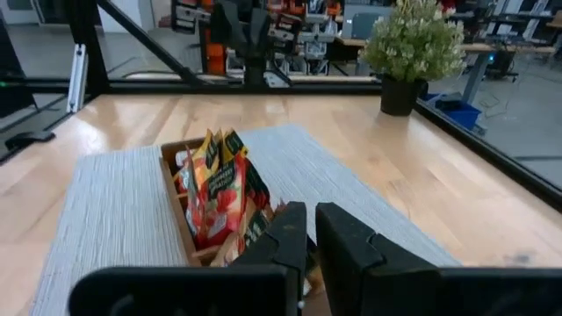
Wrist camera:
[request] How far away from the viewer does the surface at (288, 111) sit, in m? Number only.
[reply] 0.611
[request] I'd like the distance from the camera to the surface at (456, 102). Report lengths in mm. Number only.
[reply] 2571
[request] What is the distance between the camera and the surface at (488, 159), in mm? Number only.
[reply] 456
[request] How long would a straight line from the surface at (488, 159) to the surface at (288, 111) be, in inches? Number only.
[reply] 14.5
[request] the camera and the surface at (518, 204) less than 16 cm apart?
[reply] Nope
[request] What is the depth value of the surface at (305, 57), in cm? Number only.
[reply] 205.9
